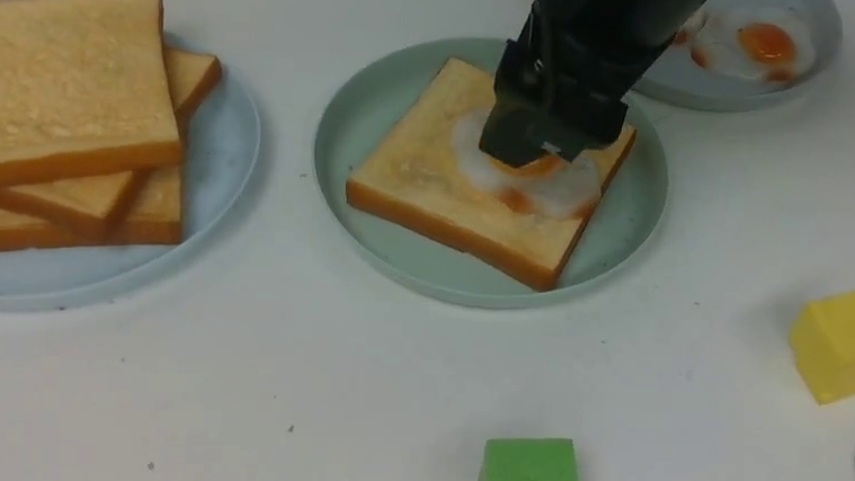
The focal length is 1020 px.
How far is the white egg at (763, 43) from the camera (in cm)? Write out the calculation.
Physical span ≈ 7.9 cm
Opposite edges: (694, 41), (812, 45)
Span in the image = √((812 - 694)² + (45 - 41)²) = 118 px
Distance = focal length · physical span / span in the image = 1020 · 7.9 / 118 = 68.3 cm
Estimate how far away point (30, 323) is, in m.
0.454
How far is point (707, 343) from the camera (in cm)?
50.7
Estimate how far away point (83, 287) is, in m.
0.456
